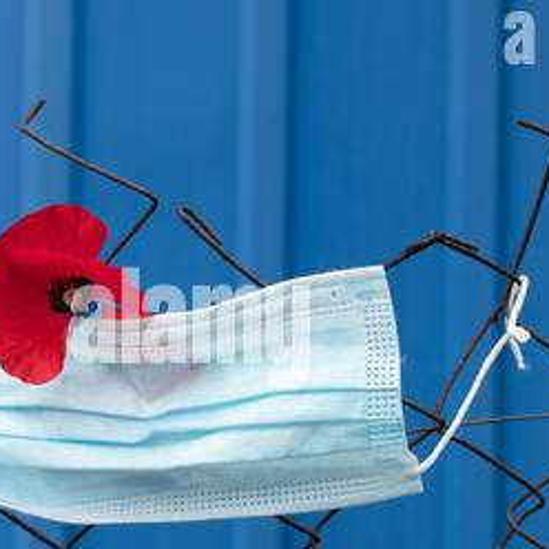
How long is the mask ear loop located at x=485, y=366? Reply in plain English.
It comes to about 8.2 cm.

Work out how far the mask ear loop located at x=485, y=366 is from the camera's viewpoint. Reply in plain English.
57.6 cm.

